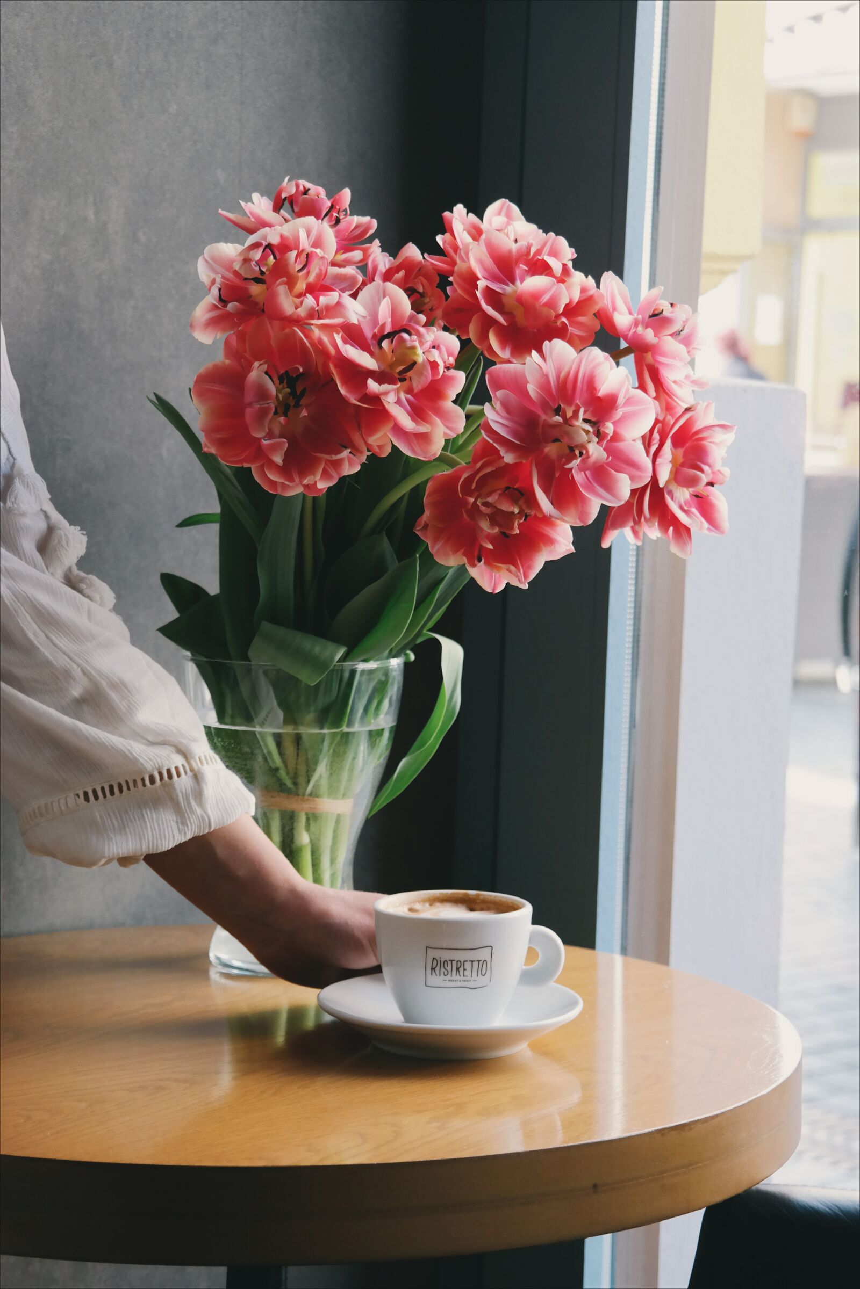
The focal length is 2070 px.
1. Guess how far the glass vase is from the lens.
1.31 metres
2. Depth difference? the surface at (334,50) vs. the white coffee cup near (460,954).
0.60 metres
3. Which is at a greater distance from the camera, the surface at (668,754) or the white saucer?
the surface at (668,754)
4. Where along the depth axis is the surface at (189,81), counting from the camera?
1.63 metres
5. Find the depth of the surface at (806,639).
1.62 metres
